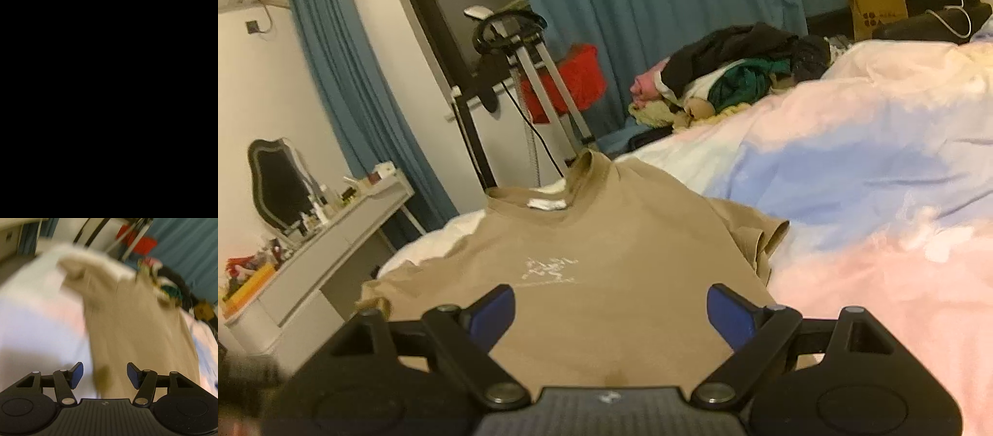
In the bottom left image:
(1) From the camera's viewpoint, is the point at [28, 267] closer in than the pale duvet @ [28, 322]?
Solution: No
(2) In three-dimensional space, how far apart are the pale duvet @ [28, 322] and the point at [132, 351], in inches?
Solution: I'd say 8.1in.
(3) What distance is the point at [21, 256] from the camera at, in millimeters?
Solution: 1261mm.
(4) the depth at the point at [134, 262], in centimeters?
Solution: I'd say 128.4cm.
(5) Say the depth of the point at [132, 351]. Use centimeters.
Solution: That's 25.2cm.
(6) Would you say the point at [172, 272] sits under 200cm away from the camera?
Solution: Yes
